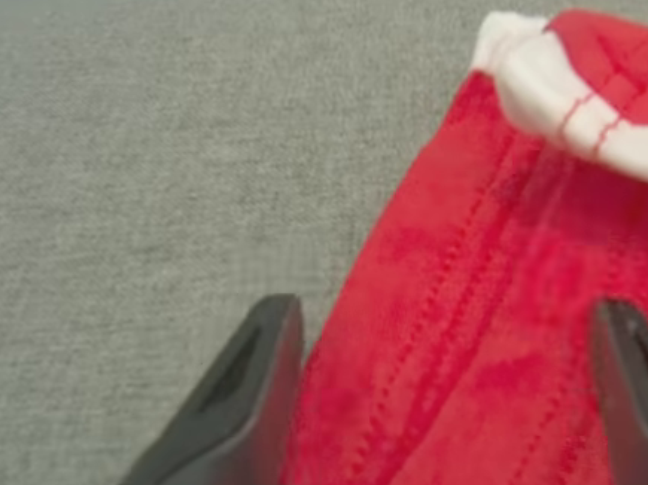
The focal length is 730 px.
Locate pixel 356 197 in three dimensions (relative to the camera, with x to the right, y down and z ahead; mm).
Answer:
(6, -9, 135)

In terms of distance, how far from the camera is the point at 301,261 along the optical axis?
0.128m

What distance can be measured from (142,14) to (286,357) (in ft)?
0.431

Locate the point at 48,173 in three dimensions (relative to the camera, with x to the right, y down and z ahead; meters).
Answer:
(-0.056, -0.014, 0.159)

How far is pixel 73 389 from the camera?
0.121m

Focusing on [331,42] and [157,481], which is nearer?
[157,481]

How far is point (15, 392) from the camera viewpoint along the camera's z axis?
123mm

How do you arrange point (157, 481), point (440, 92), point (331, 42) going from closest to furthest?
point (157, 481) → point (440, 92) → point (331, 42)

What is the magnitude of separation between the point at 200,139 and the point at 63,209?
30 millimetres

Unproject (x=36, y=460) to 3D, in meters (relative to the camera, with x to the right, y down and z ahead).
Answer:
(-0.043, 0.033, 0.115)

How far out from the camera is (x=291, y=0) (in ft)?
0.607

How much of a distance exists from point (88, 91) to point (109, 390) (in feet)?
0.277

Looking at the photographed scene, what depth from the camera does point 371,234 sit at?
0.124m

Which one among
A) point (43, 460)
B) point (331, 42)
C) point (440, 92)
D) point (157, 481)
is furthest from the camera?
point (331, 42)

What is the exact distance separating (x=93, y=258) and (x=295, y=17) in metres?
0.079

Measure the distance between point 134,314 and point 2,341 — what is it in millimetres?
24

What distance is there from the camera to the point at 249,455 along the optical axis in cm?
8.1

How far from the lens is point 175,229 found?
0.140 metres

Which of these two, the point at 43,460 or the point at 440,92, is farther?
the point at 440,92

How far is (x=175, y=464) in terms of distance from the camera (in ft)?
0.252

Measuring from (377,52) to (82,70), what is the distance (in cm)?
7.2

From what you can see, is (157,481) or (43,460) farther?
(43,460)

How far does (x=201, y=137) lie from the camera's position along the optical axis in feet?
0.516
